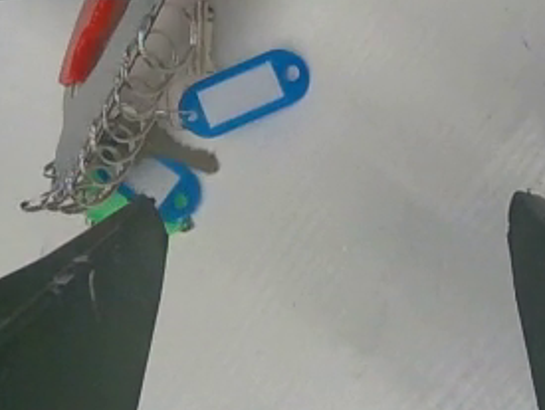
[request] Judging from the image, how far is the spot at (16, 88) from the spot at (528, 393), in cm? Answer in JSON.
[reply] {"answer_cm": 23.9}
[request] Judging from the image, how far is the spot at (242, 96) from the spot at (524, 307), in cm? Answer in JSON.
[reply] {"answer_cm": 16.7}
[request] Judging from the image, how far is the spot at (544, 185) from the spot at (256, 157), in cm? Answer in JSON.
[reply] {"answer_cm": 10.4}
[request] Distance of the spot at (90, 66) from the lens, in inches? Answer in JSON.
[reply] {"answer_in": 11.1}
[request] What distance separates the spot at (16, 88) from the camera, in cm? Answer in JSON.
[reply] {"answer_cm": 33.9}
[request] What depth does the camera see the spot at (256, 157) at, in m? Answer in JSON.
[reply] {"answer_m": 0.287}
